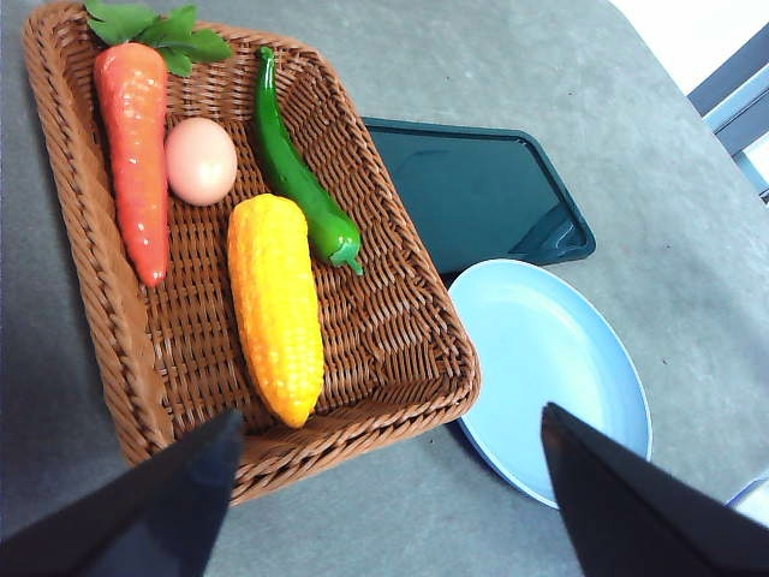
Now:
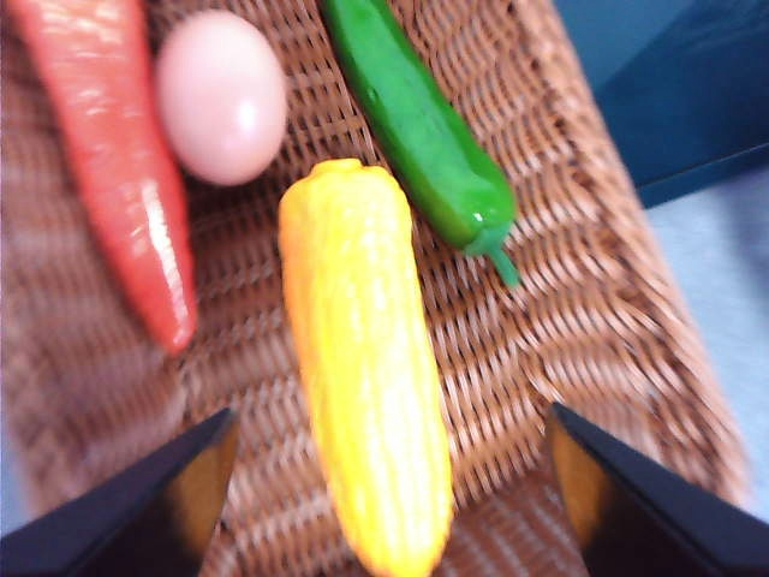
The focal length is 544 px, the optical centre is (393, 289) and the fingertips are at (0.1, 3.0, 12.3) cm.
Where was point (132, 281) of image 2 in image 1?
[135, 238]
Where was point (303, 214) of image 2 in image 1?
[251, 211]
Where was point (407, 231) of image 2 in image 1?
[307, 231]
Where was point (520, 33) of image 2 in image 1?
[363, 161]
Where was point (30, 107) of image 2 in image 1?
[93, 138]
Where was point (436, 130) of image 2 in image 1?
[319, 198]
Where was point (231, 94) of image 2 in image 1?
[209, 155]
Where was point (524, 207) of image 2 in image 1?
[365, 246]
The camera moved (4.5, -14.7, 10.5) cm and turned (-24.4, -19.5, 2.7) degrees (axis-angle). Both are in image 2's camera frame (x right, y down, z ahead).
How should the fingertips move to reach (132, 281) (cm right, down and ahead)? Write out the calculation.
Same point in image 1: (135, 238)
Lens distortion: small
Without the rotation = (135, 238) rotated by (24.4, 19.5, -2.7) degrees = (313, 5)
Parallax in y = 5 − 281 = -276 px
Pixels from centre = 5 − 289 = -284 px
Depth = (focal length × move down − pixels from centre × move ahead) / parallax = (544 × (-14.7) − (-284) × 10.5) / (-276) = (-7996.8 − (-2982)) / (-276) = -5014.8 / (-276) = 18.2 cm
Right of the camera = (x − centre x) × depth / focal length = (132 − 393) × 18.2 / 544 = -8.7 cm
Down from the camera = (y − centre y) × depth / focal length = (281 − 289) × 18.2 / 544 = -0.3 cm
Offset = (right, down, depth) − fingertips = (-8.7, -0.3, 18.2) − (0.1, 3.0, 12.3) = (-8.8, -3.3, 5.9) cm
Is that point where the fingertips would close? no
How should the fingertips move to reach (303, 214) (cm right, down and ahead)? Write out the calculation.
Same point in image 1: (251, 211)
Lens distortion: small
Without the rotation = (251, 211) rotated by (24.4, 19.5, -2.7) degrees = (425, -49)
Parallax in y = -49 − 214 = -263 px
Pixels from centre = -49 − 289 = -338 px
Depth = (focal length × move down − pixels from centre × move ahead) / parallax = (544 × (-14.7) − (-338) × 10.5) / (-263) = (-7996.8 − (-3549)) / (-263) = -4447.8 / (-263) = 16.9 cm
Right of the camera = (x − centre x) × depth / focal length = (303 − 393) × 16.9 / 544 = -2.8 cm
Down from the camera = (y − centre y) × depth / focal length = (214 − 289) × 16.9 / 544 = -2.3 cm
Offset = (right, down, depth) − fingertips = (-2.8, -2.3, 16.9) − (0.1, 3.0, 12.3) = (-2.9, -5.3, 4.6) cm
Is that point where the fingertips would close? no
